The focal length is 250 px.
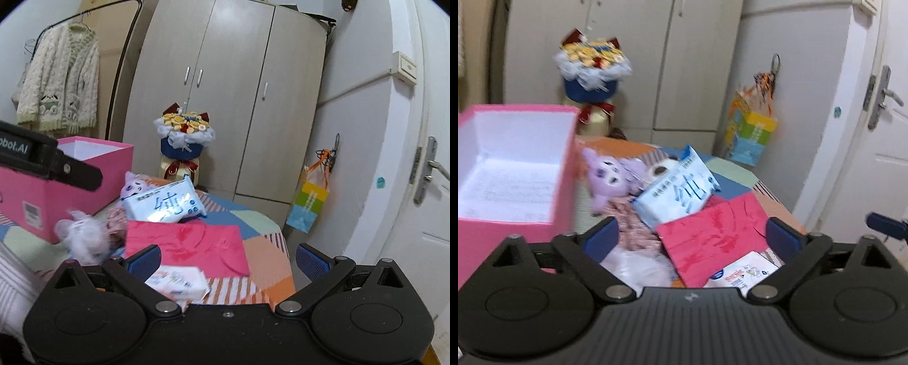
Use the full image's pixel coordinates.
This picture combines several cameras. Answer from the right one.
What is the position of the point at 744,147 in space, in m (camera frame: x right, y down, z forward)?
(0.219, -0.123, 0.863)

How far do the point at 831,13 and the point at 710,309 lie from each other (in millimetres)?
858

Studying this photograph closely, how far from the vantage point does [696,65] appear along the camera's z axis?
1055 mm

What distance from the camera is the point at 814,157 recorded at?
68.2 centimetres

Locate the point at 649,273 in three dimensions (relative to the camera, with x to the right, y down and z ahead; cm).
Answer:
(-3.1, 8.2, 21.4)

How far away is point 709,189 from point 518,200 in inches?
10.90

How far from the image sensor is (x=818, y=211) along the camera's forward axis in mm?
806

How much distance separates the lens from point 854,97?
23.59 inches

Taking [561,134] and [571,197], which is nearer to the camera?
[571,197]

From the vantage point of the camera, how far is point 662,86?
1.058 m

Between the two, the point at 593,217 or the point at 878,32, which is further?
the point at 878,32

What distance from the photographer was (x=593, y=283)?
6.5 cm

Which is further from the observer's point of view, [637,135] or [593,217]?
[637,135]

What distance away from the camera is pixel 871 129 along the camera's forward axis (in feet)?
2.077

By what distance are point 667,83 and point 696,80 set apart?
144mm

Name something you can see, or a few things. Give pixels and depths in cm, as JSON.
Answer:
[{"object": "pink box", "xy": [497, 169], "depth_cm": 34.5}]

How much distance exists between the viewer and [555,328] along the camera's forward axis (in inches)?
1.77

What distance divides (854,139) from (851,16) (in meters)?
0.400
